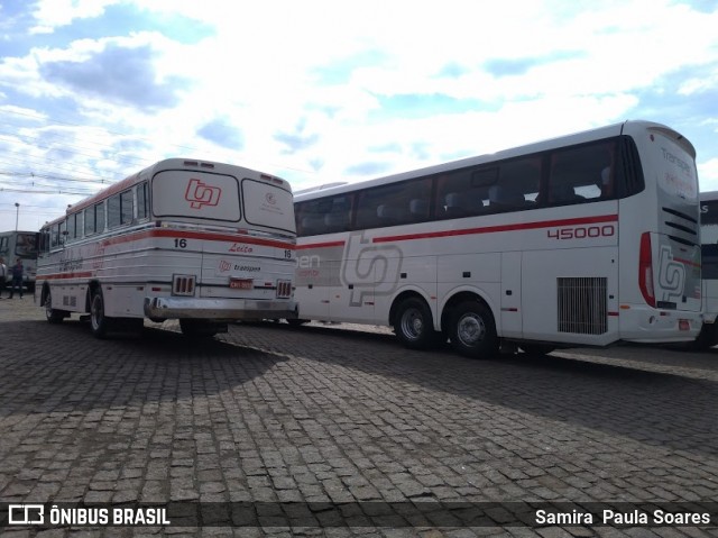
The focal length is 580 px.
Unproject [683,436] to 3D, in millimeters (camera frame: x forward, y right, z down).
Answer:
(5293, 2989, 1539)

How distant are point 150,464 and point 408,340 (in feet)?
25.4

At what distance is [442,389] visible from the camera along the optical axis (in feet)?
23.1

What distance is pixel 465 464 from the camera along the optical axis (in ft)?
14.0

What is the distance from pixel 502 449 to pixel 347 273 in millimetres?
8739

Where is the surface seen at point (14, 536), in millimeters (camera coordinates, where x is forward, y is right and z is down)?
(2934, -1760, 1362)

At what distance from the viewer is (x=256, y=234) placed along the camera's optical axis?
10.0 m

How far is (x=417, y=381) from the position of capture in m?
7.55

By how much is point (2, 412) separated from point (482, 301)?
733 centimetres

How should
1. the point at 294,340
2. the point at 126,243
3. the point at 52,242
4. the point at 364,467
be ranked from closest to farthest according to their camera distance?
the point at 364,467 < the point at 126,243 < the point at 294,340 < the point at 52,242

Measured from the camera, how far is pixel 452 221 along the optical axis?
10.6 metres

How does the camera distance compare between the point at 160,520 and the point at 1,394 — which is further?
the point at 1,394

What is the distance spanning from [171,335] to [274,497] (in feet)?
32.6

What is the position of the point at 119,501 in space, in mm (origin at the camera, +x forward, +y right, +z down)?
(3398, -1415, 1372)

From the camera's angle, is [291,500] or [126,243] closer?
[291,500]

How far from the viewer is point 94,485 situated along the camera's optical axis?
362 centimetres

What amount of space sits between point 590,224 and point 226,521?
6.99m

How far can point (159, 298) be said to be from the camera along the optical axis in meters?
8.79

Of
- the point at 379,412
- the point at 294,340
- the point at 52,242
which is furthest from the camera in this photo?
the point at 52,242

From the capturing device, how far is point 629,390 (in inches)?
299

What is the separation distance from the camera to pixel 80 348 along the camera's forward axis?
9742 millimetres

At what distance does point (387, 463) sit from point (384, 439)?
582 mm
